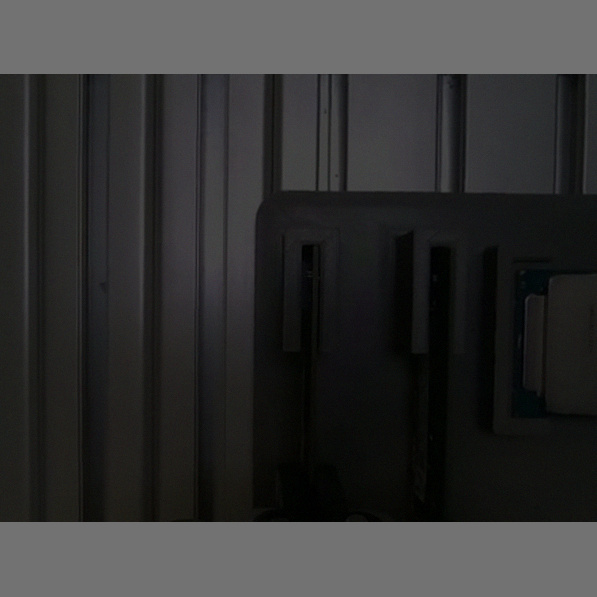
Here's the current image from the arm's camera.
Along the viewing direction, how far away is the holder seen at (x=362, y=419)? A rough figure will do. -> 7 in
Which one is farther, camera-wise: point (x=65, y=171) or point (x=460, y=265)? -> Point (x=65, y=171)
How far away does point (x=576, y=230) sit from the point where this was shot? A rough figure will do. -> 7 in
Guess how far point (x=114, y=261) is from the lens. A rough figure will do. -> 7 in
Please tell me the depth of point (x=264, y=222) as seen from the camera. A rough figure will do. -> 7 in
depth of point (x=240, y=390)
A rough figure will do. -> 7 in
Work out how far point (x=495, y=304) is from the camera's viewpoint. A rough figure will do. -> 7 in
